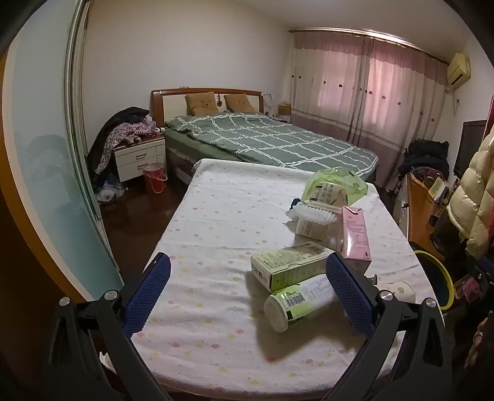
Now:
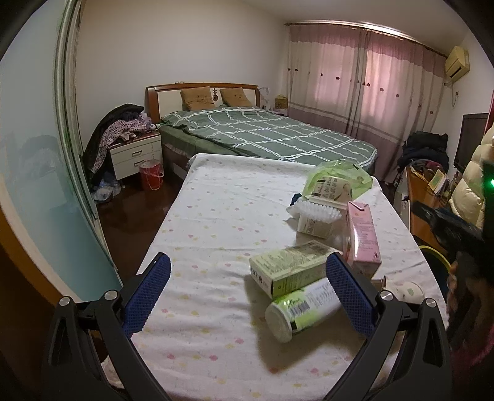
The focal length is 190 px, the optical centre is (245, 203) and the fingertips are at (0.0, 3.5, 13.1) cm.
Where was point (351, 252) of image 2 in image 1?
[343, 252]
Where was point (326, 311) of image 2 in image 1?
[320, 304]
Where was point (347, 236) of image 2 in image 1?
[341, 237]
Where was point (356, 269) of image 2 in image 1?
[349, 267]
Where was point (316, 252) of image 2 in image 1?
[312, 251]
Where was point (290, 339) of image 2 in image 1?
[286, 328]
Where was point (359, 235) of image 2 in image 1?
[351, 236]
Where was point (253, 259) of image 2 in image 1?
[254, 257]
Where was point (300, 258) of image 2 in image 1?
[297, 257]
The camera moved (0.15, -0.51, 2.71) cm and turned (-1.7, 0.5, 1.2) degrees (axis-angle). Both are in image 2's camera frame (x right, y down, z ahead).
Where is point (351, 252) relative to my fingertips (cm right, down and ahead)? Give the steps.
Same point in image 1: (343, 252)
Lens distortion: too large to triangulate
Depth by eye ≈ 19.8 cm
Right of the camera ≈ 12.8 cm
Down from the camera ≈ 6.0 cm
From the fingertips = (right, down, depth) − fingertips = (12.8, 6.0, 19.8) − (0.0, 3.5, 13.1) = (12.8, 2.5, 6.7) cm
Would the fingertips close on that exact spot? no
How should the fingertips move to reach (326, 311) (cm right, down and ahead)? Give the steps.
Same point in image 1: (320, 304)
Lens distortion: too large to triangulate
Depth by eye ≈ 17.3 cm
Right of the camera ≈ 9.1 cm
Down from the camera ≈ 12.2 cm
From the fingertips = (right, down, depth) − fingertips = (9.1, 12.2, 17.3) − (0.0, 3.5, 13.1) = (9.1, 8.7, 4.2) cm
Would the fingertips close on that exact spot? no
